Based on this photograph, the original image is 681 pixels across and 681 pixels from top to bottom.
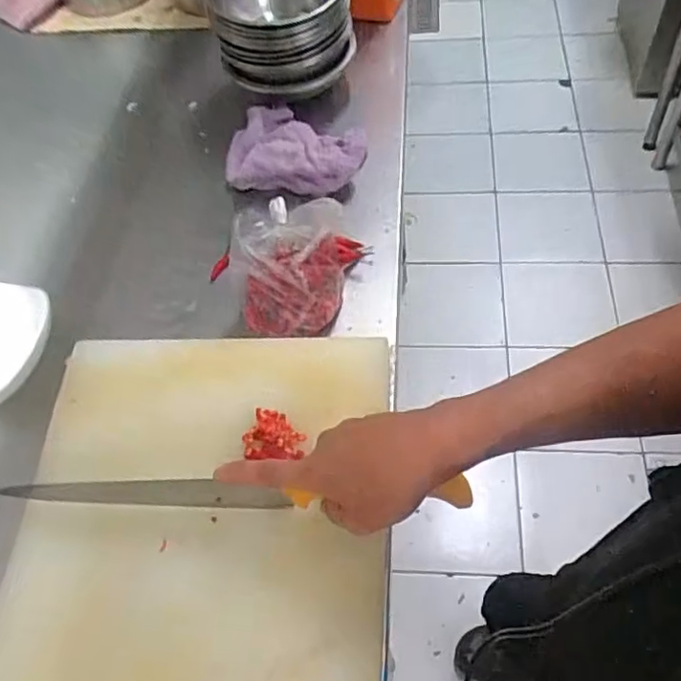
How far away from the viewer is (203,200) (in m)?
0.936

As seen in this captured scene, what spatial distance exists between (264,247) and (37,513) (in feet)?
1.009

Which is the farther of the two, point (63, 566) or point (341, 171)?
point (341, 171)

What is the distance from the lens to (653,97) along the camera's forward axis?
82.88 inches

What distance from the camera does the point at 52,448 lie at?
51.8cm

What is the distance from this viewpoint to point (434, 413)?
0.397 meters

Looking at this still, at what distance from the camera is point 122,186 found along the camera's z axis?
0.925 meters

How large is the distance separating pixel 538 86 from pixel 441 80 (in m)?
0.442

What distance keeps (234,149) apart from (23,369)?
1.205 feet

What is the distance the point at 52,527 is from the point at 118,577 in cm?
8.3

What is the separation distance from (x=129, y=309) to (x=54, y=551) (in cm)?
58.6

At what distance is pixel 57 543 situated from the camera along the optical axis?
0.503 m

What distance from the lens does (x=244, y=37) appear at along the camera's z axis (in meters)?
0.758

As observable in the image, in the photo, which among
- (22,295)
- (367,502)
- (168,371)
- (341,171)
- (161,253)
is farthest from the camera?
(161,253)

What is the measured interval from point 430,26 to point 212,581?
95.23 inches

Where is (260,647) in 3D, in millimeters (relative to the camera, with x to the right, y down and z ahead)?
(-57, 219, 417)

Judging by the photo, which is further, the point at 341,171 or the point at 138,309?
the point at 138,309

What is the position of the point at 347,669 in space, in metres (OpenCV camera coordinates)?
(0.005, 0.227, 0.400)

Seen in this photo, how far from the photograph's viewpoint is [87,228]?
0.959 m

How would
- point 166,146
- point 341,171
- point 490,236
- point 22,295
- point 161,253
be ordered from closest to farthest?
point 22,295 → point 341,171 → point 166,146 → point 161,253 → point 490,236

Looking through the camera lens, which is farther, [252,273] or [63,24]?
[63,24]

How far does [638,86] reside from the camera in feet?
6.875

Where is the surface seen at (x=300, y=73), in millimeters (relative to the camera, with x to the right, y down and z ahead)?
(-49, -341, 800)
